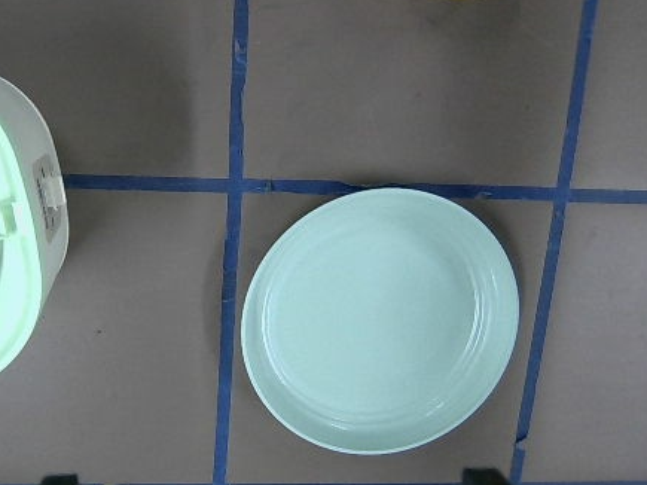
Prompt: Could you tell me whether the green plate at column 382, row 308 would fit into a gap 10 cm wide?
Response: no

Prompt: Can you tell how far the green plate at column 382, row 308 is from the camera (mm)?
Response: 505 mm

